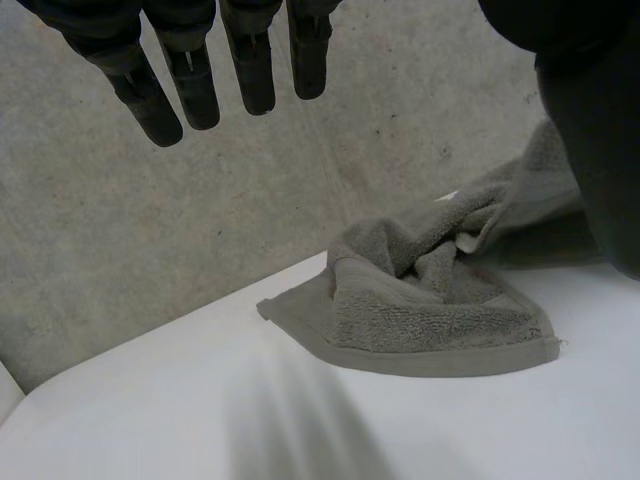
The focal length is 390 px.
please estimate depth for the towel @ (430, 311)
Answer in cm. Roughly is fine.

31

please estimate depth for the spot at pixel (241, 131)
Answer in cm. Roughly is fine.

61

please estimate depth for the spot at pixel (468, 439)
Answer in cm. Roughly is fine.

22

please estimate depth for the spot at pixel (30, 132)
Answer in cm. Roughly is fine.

53

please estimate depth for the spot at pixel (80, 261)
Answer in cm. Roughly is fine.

58

